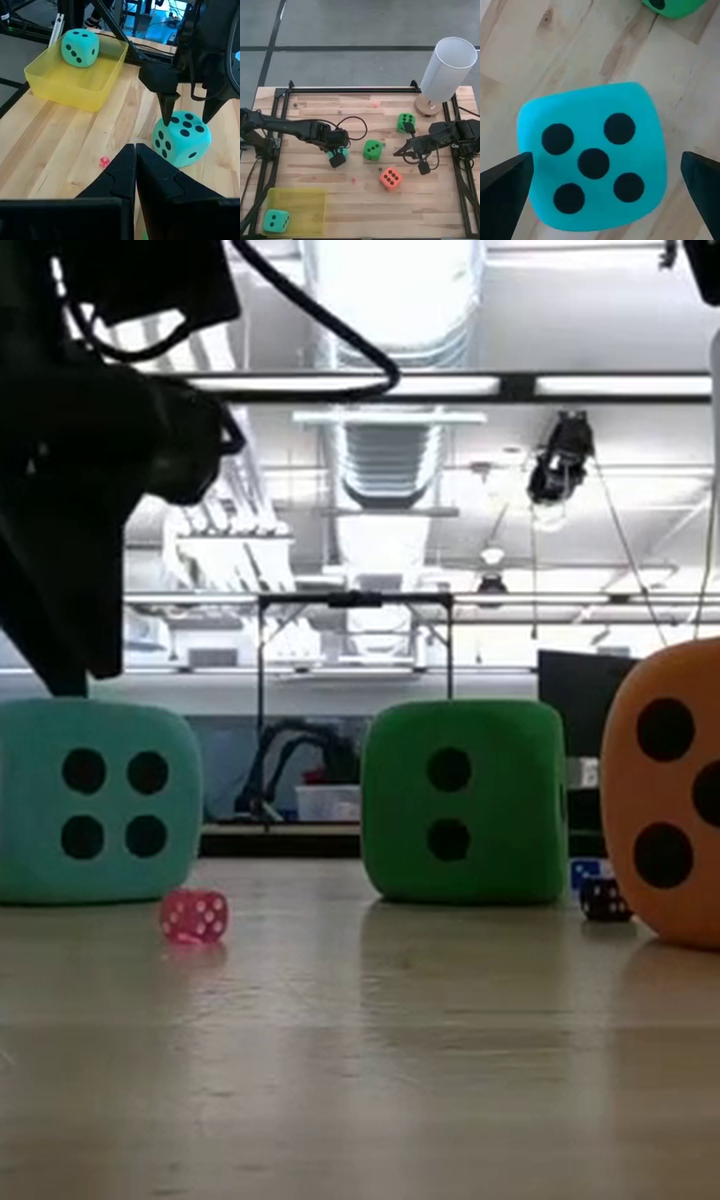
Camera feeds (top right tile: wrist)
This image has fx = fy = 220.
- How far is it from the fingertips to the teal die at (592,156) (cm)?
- About 0.9cm from the teal die at (592,156).
